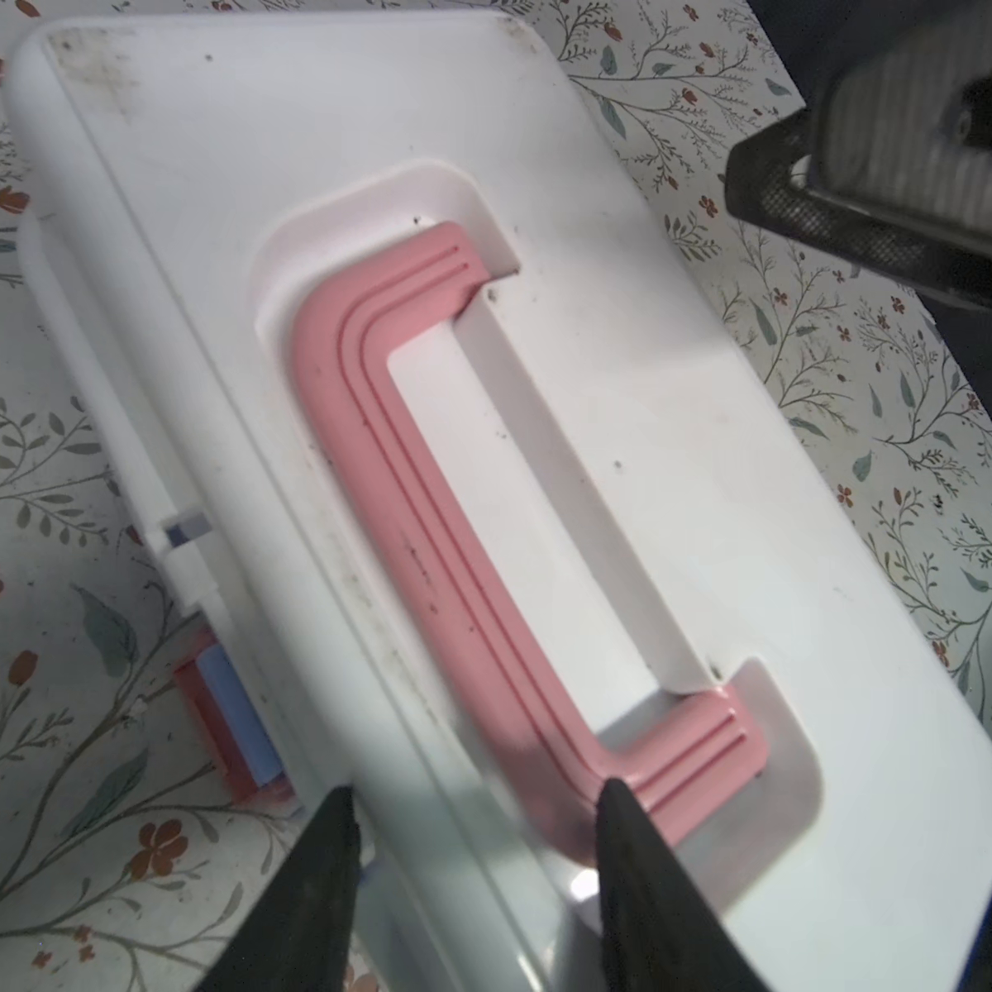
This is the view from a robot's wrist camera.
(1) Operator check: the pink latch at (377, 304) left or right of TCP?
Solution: Left
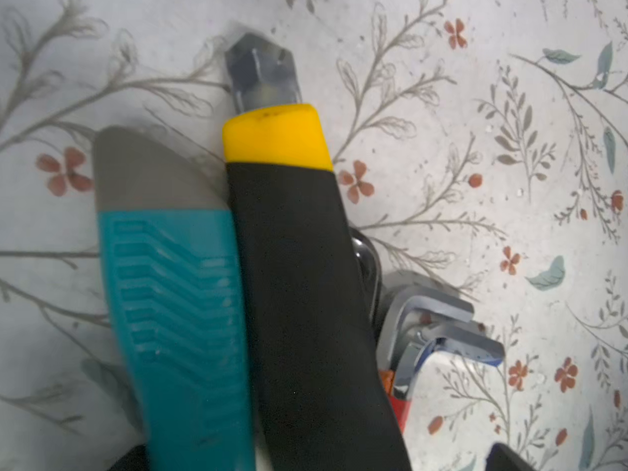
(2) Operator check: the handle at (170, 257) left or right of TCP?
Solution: Left
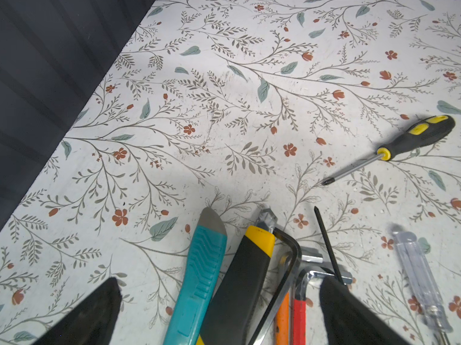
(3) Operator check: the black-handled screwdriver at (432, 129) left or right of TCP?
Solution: Right
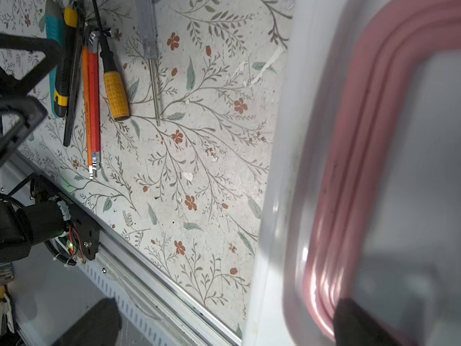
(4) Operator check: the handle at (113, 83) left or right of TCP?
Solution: Left
